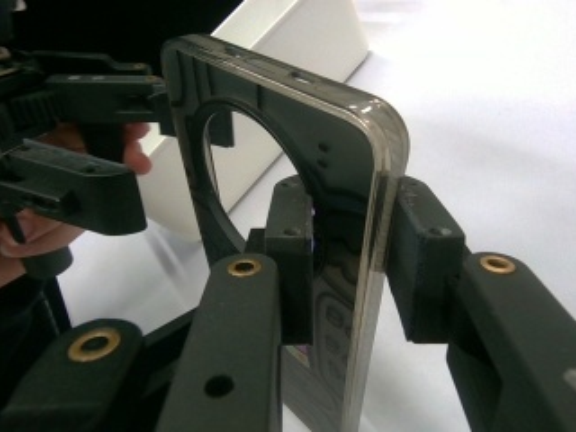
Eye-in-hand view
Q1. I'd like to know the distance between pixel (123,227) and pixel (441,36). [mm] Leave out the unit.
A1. 336

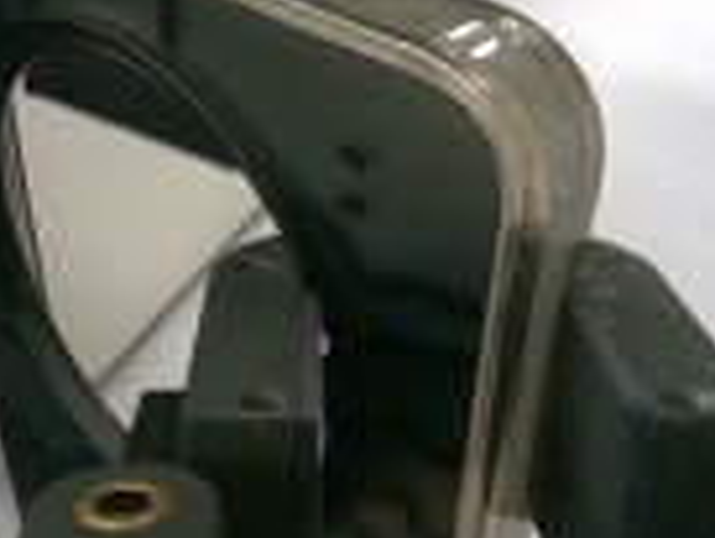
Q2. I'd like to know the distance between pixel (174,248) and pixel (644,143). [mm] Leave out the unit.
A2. 142

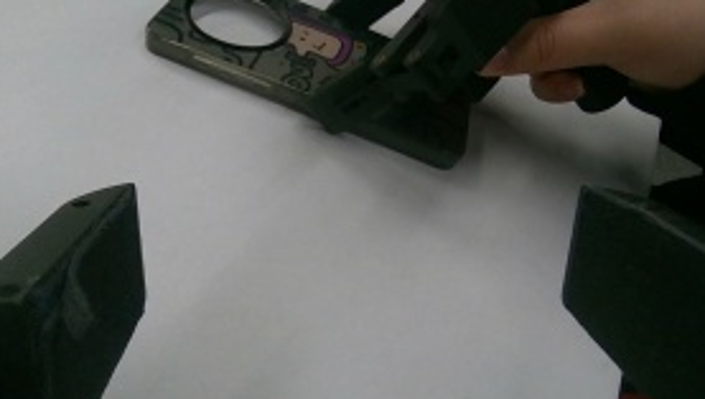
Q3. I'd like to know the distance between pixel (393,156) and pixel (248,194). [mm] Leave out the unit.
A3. 79

